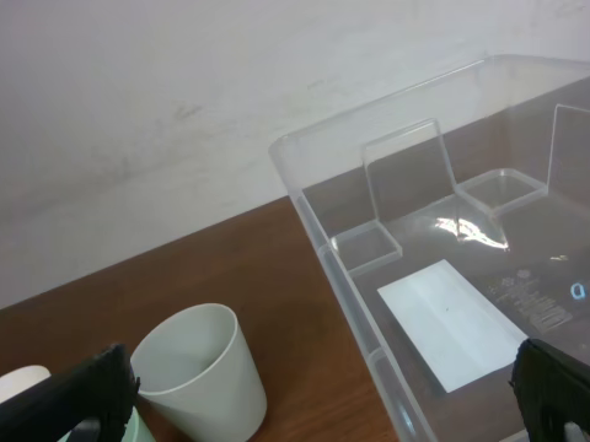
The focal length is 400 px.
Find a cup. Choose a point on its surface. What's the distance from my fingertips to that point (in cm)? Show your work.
Where the fingertips would meet: pixel (323, 363), depth ≈ 9.5 cm
Cup: pixel (192, 361), depth ≈ 30.9 cm
Ahead = object depth - fingertip depth = 30.9 - 9.5 = 21.4 cm
Right of the fingertips ≈ -10.5 cm
Down from the fingertips ≈ 7.5 cm
Distance = √(ahead² + right² + down²) = √(21.4² + (-10.5)² + 7.5²) = 25.0 cm
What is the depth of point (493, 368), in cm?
27.4
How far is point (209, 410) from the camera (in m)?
0.25
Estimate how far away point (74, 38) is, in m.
0.49
